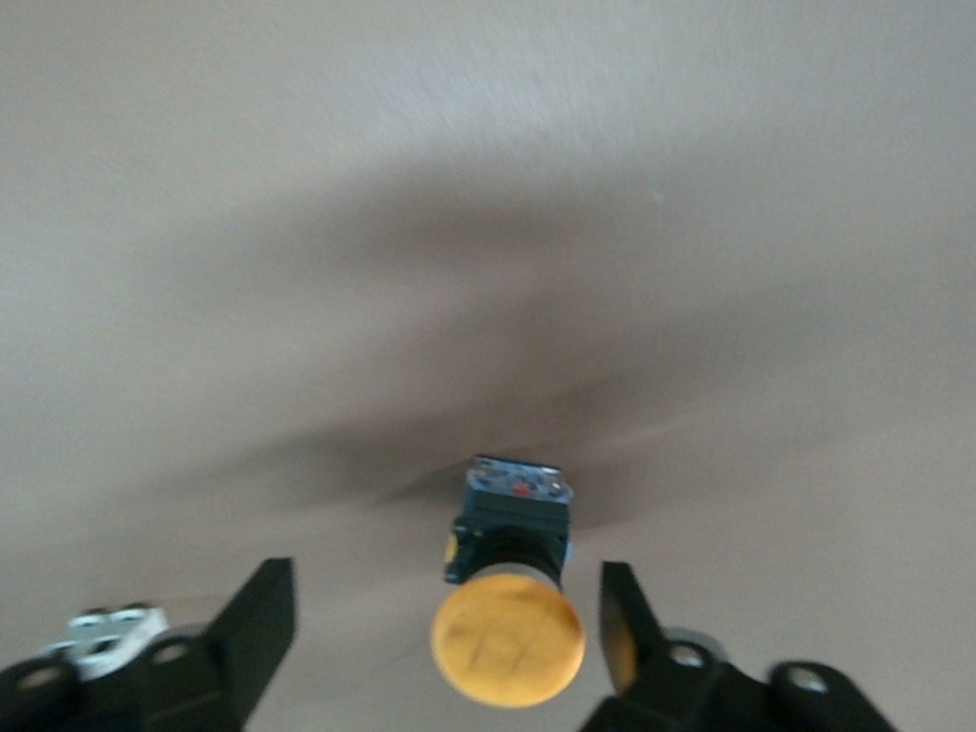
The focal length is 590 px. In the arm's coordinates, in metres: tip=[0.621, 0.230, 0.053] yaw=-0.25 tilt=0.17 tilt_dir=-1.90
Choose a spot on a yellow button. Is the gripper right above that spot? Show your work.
Yellow button: pixel (510, 632)
Spot straight below the gripper: (452, 583)
Offset right in the image ~ 0.016 m
Offset up in the image ~ 0.000 m
Image right, in the arm's axes = (cos(yaw), sin(yaw)) = (cos(-0.25), sin(-0.25)) = (0.969, -0.247)
Image up, in the arm's axes = (-sin(yaw), cos(yaw)) = (0.247, 0.969)
Move = offset right * image right + offset up * image up = 0.016 * (0.969, -0.247) + 0.000 * (0.247, 0.969) = (0.016, -0.004) m
New position = tip + move = (0.621, 0.230) + (0.016, -0.004) = (0.637, 0.226) m
Distance to move = sqrt(0.016**2 + (-0.004)**2) = 0.016 m
Lined up (within 0.02 m)? 0.016 < 0.02, so yes
